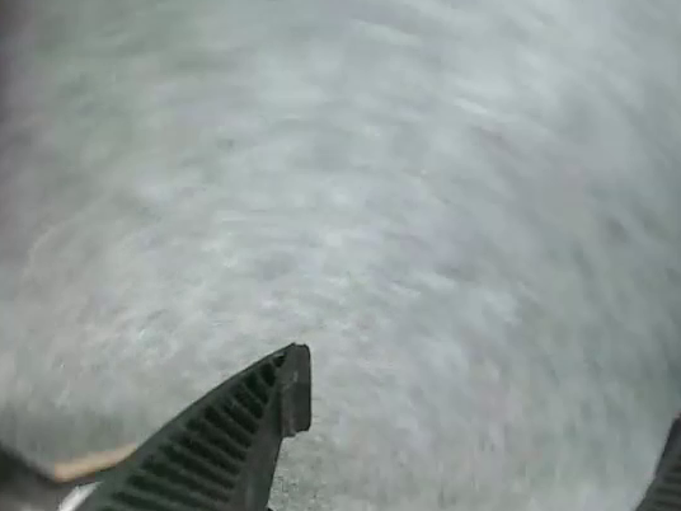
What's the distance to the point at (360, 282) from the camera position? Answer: Looks like 24.1 centimeters.
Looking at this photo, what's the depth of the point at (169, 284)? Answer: About 23.8 centimeters from the camera.
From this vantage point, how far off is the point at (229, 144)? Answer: 22.2 centimeters from the camera.
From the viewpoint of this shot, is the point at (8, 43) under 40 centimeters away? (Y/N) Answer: Y
